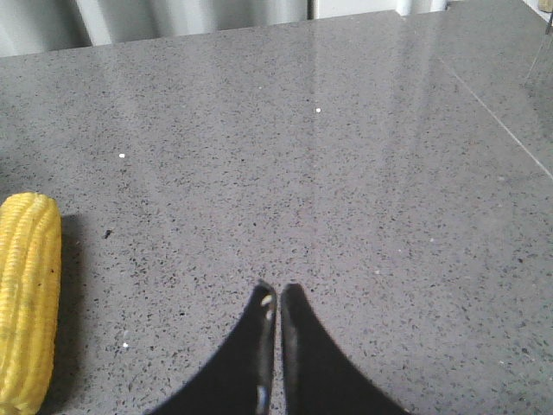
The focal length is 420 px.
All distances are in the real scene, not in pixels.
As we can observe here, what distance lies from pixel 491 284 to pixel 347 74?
295 millimetres

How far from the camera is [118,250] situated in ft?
1.02

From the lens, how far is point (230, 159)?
0.39 metres

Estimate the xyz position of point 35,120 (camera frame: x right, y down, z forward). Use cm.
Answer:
(-25.4, -8.1, 44.4)

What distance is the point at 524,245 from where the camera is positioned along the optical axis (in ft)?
0.99

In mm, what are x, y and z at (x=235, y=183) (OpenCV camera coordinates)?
(-38, -13, 360)

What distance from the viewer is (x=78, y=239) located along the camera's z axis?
0.32m

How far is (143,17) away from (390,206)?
46.0cm

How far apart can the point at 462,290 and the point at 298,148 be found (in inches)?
7.38

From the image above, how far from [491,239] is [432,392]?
5.01 inches

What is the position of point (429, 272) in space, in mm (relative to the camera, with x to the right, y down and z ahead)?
(101, 50, 287)

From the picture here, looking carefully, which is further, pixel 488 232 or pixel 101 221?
pixel 101 221

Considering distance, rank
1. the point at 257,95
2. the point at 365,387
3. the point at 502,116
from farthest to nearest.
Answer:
the point at 257,95 → the point at 502,116 → the point at 365,387

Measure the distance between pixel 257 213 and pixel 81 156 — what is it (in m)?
0.19

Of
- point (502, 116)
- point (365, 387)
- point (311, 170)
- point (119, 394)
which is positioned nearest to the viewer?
point (365, 387)

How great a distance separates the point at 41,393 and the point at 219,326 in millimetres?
99

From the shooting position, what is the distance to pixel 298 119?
1.401 feet

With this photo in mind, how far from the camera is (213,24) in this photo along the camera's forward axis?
23.75 inches

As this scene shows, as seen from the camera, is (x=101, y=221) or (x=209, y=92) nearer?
(x=101, y=221)

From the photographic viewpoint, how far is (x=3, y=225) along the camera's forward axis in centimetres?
27.2

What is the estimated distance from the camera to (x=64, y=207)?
1.144ft

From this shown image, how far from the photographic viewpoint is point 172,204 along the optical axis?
345mm
